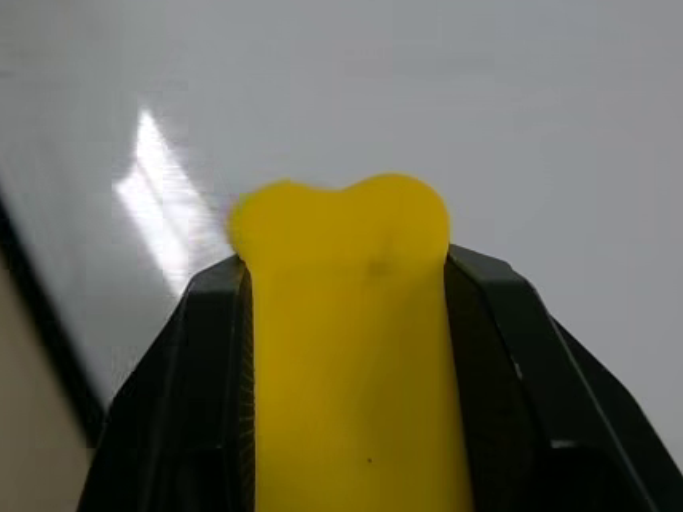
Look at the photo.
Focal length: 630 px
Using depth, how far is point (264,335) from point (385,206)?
1.1 in.

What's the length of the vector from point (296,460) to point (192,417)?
1.0 in.

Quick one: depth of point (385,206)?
3.9 in.

